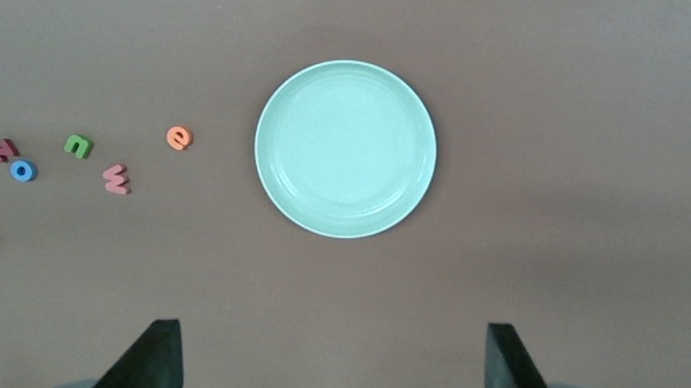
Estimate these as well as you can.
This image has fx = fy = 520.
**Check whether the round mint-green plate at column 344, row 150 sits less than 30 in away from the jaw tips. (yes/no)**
Yes

